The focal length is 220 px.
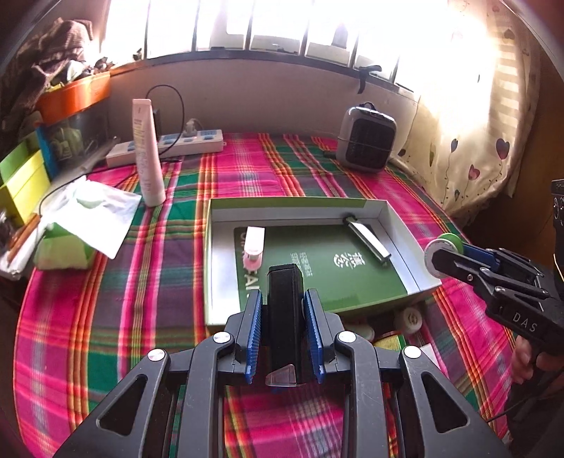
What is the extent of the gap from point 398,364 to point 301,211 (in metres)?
0.23

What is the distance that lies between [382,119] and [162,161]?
0.44 m

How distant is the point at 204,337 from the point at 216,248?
9.9 centimetres

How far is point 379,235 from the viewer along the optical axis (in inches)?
11.13

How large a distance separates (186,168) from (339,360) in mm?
367

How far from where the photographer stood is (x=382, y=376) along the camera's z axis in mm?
61

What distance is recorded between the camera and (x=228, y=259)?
22.0 cm

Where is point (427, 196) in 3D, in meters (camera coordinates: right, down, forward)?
(0.346, -0.103, 0.423)

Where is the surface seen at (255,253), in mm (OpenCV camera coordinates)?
(-24, 13, 199)

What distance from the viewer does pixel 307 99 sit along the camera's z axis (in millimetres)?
485

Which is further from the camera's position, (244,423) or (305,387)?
(305,387)

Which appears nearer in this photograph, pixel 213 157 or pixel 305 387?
pixel 305 387

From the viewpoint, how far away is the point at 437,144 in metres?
0.47

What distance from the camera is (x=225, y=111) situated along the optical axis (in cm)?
48.0

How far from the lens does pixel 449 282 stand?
241mm

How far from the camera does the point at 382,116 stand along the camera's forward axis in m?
0.35

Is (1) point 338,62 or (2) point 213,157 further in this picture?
(1) point 338,62

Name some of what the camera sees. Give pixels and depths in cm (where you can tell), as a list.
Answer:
- upright pale tube [148,155]: 21.0 cm
- tissue pack [67,247]
- white power strip [166,142]: 35.8 cm
- shallow green box [226,226]: 25.3 cm
- small grey heater [367,141]: 37.7 cm
